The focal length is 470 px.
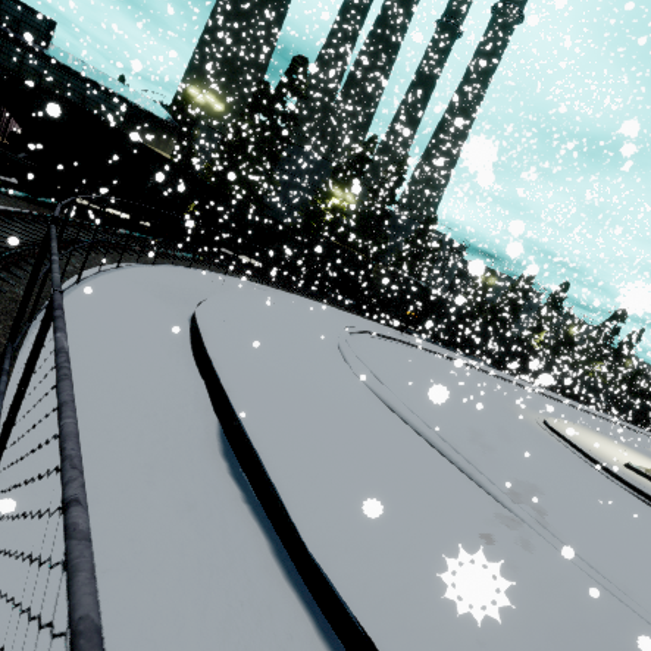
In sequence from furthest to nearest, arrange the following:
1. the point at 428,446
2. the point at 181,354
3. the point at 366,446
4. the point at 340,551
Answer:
1. the point at 428,446
2. the point at 181,354
3. the point at 366,446
4. the point at 340,551

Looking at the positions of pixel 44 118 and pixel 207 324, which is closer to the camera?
pixel 207 324

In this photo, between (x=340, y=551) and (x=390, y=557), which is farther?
(x=390, y=557)

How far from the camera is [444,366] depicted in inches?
1291

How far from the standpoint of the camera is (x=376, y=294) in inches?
1713

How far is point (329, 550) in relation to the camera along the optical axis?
4.63 metres

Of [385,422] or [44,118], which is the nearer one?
[385,422]

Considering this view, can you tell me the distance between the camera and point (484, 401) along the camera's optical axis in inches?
931

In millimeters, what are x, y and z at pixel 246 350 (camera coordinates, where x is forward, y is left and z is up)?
(11019, 1864, -604)

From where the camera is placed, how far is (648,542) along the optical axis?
37.4 feet

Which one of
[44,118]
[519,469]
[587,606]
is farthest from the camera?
[44,118]

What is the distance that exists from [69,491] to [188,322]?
39.5 ft

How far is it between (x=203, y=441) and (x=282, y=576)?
7.78ft

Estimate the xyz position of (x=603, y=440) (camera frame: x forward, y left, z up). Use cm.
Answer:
(2857, -1692, -703)

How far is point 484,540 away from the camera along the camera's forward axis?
6550mm

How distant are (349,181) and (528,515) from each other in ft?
140

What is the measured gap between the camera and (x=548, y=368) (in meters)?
60.9

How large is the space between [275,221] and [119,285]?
25227 millimetres

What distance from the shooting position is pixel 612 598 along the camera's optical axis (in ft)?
21.4

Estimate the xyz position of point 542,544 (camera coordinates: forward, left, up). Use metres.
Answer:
(7.39, -3.45, -3.49)

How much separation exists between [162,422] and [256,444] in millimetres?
1254

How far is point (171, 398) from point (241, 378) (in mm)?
1971

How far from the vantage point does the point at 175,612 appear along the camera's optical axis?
10.9ft
